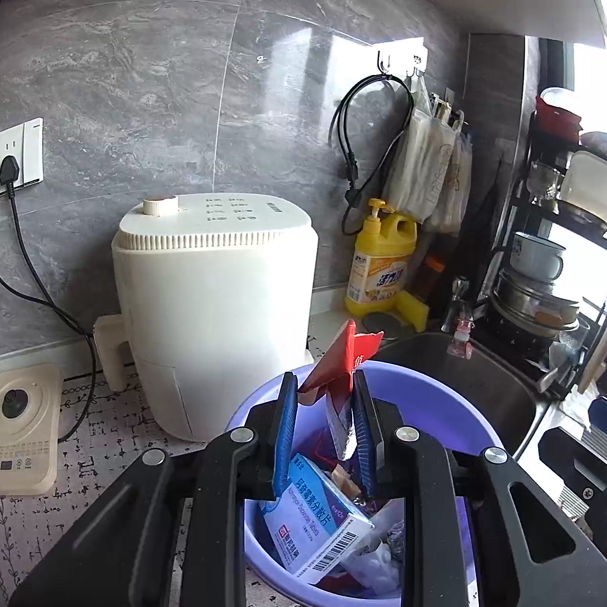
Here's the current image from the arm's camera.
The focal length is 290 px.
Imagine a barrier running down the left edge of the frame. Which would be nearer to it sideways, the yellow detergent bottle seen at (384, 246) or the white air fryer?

The white air fryer

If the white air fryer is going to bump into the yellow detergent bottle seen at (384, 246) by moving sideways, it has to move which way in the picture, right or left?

Right

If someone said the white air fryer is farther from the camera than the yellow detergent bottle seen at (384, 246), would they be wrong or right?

Wrong

